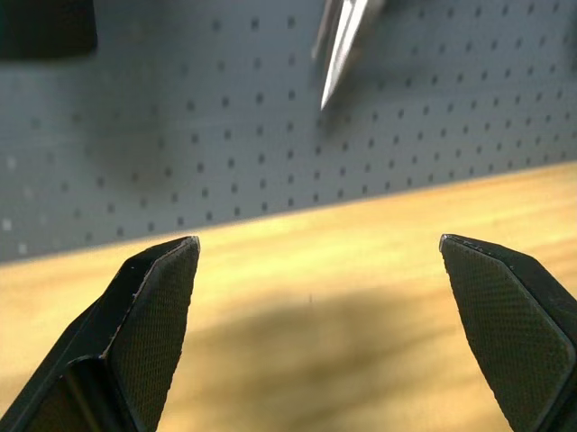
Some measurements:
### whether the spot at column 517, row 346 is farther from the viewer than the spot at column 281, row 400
no

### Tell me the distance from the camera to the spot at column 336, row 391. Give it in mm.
210

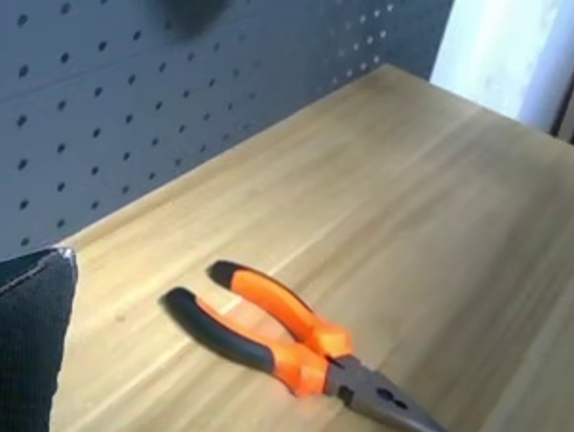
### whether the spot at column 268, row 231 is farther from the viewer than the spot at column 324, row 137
no

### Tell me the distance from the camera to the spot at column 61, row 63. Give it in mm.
347

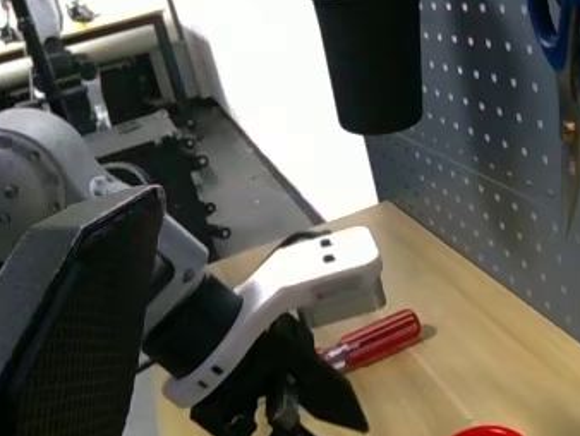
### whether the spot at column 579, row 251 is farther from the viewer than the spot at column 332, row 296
yes

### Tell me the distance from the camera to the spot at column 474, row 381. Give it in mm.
477

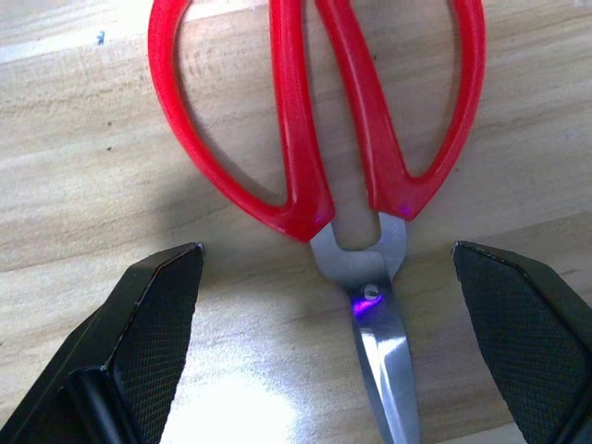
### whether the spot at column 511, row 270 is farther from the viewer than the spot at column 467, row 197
no

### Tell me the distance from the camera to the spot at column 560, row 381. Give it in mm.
63

